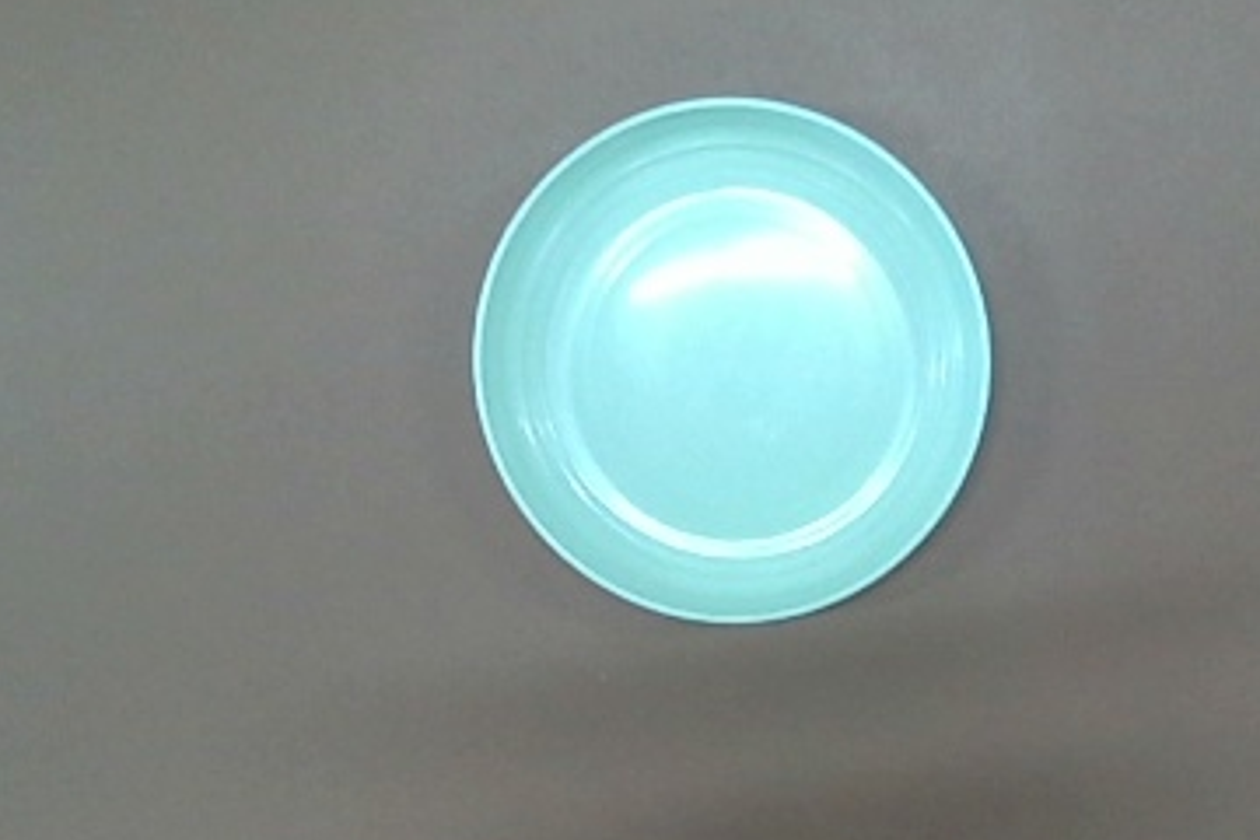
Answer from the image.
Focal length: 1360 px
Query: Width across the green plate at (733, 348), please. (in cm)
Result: 19.7 cm.
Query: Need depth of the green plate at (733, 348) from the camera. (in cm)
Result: 53.4 cm.
